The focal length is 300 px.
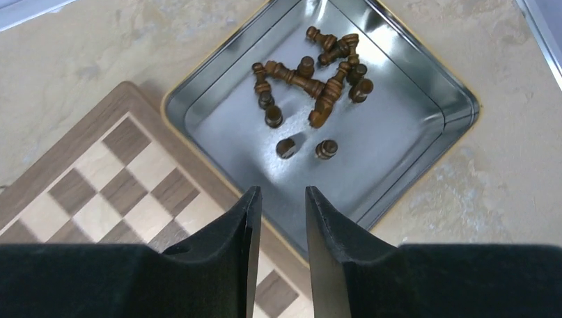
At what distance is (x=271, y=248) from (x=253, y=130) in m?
0.10

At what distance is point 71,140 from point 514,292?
0.30 metres

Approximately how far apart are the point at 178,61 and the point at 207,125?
0.222 ft

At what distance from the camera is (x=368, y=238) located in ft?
0.27

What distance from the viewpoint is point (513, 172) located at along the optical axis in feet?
0.91

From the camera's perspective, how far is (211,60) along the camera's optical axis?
237 mm

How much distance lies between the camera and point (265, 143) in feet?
0.90

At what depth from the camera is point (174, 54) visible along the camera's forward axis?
0.933ft

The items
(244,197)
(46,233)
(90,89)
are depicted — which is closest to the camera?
(244,197)

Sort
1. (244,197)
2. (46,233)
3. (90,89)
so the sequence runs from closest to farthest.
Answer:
(244,197)
(46,233)
(90,89)

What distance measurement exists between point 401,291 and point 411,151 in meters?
0.26

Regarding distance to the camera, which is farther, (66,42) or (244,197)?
(66,42)

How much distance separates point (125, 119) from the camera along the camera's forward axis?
255mm

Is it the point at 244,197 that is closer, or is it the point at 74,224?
the point at 244,197

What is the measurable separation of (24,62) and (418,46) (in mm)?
350

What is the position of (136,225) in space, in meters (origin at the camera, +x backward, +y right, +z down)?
(-0.249, -0.118, 0.054)

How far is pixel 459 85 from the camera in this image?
9.00 inches

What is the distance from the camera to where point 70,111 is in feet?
0.92

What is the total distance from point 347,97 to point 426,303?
0.26 metres

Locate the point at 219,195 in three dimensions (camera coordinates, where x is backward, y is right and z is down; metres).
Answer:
(-0.250, -0.050, 0.030)

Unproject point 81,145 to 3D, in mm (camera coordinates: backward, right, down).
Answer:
(-254, -167, -12)

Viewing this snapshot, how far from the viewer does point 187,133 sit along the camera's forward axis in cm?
27.4

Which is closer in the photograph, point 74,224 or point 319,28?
point 74,224
